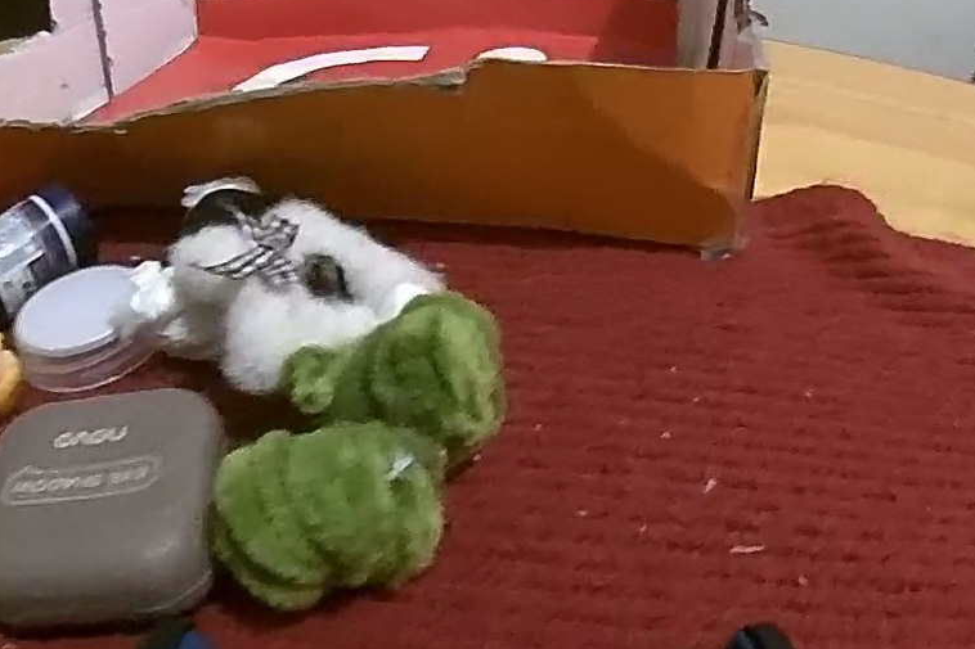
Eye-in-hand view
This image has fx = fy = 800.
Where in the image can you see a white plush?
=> (x=290, y=310)
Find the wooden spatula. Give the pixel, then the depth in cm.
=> The camera can't see the wooden spatula from here.
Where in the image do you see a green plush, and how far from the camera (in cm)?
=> (x=341, y=503), 11.6 cm
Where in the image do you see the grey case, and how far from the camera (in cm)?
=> (x=97, y=509), 12.1 cm
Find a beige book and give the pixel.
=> This photo doesn't show any beige book.
